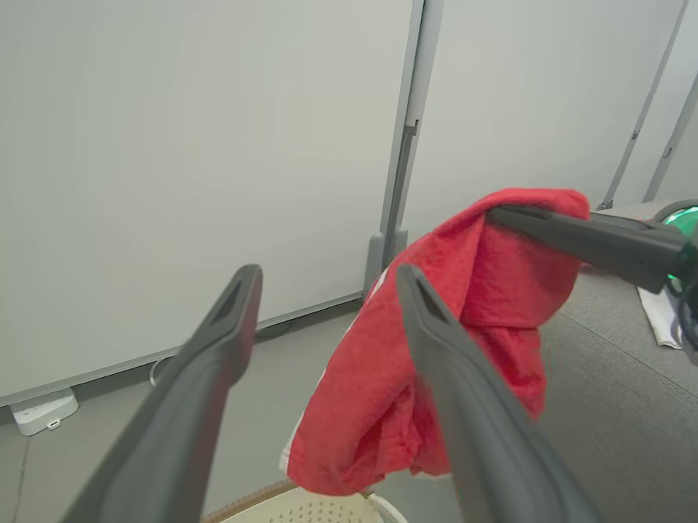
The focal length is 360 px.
<question>What is the distance between point (230, 46) and the clothing at (504, 340), measured point to point? (in inches) Roughly is fine.</question>
<answer>Around 22 inches</answer>
<question>Distance to point (74, 443) exceeds distance to the clothing at (504, 340) by how much? (in inches) Roughly is fine.</question>
<answer>Around 16 inches</answer>
<question>Which of point (230, 46) and point (279, 141) is at the greater distance from the camera?</question>
<answer>Point (279, 141)</answer>
<question>Point (194, 164) is how far from the camera? (in inches) Roughly is fine.</question>
<answer>Around 22 inches</answer>
